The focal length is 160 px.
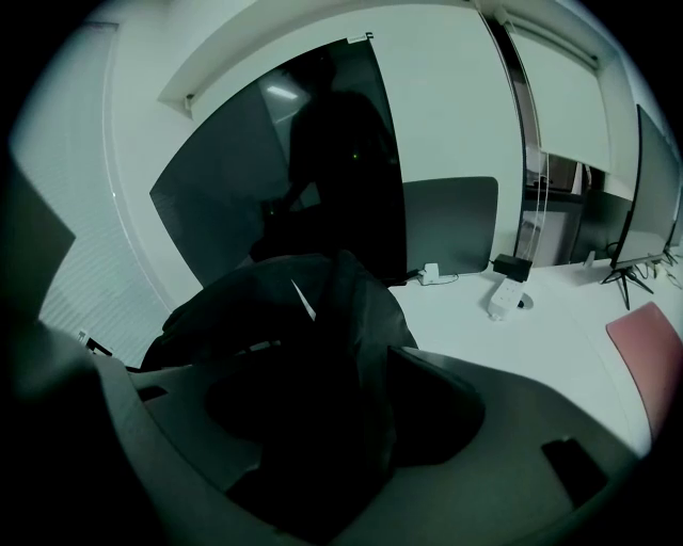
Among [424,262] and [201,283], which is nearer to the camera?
[424,262]

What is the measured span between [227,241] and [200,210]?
93 mm

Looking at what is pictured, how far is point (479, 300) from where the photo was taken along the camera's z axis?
0.303 metres

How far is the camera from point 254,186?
214 millimetres

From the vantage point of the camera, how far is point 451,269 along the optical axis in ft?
1.243

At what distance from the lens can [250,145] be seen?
17.6 centimetres

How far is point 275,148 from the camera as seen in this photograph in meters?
0.176

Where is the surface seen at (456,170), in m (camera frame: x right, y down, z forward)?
(0.230, -0.203, 0.253)

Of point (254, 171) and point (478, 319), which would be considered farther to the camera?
point (478, 319)

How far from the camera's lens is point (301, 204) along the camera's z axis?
220 mm

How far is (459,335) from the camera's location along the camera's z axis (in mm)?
256

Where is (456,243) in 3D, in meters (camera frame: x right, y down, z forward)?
(0.274, -0.065, 0.338)

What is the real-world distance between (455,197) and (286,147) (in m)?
0.330

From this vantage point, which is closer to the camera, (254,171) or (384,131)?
(384,131)

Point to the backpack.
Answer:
[332,320]

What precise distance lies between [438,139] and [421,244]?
9.13 inches

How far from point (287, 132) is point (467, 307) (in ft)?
1.497

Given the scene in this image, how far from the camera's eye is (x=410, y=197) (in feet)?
1.013
